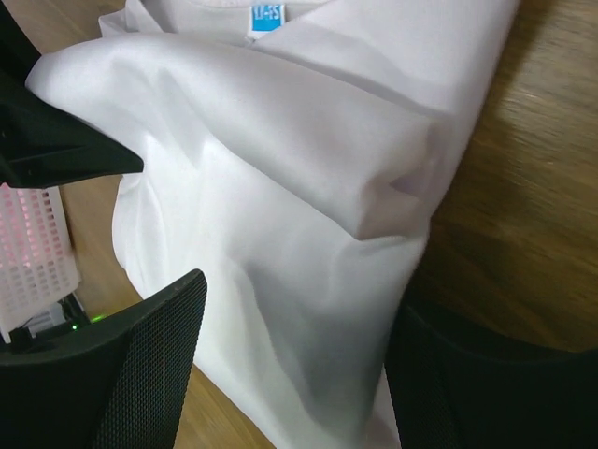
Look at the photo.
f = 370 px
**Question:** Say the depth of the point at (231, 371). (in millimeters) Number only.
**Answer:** 167

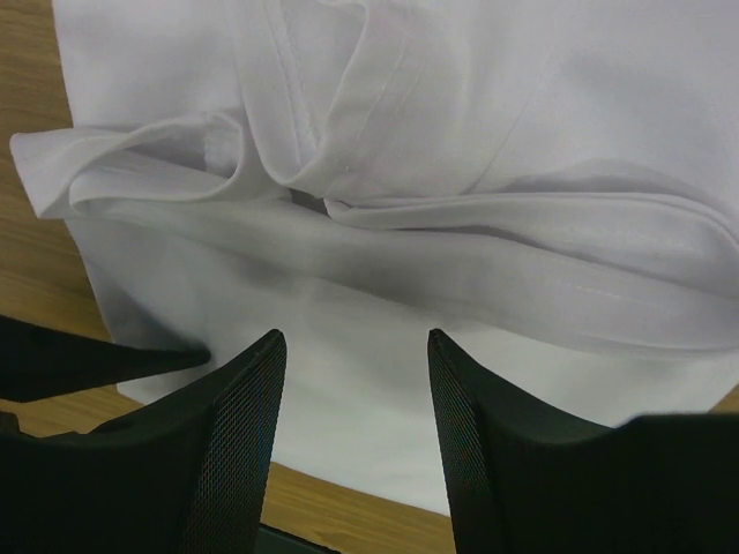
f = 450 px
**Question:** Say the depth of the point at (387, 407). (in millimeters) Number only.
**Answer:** 189

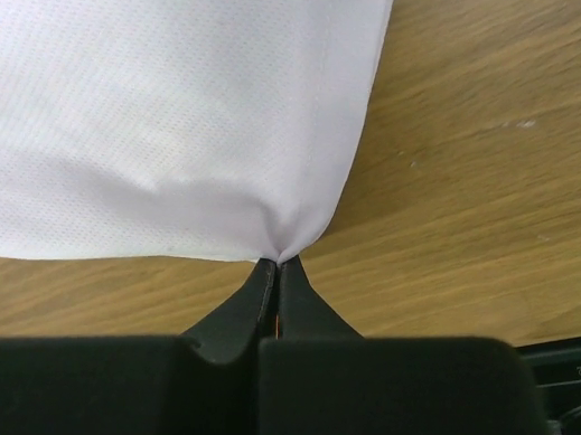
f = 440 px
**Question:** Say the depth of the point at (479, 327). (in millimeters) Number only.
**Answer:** 187

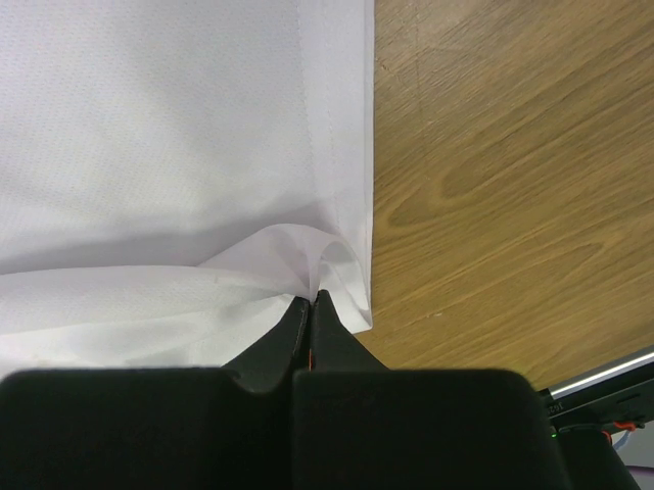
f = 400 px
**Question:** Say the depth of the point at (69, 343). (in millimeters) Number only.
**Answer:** 172

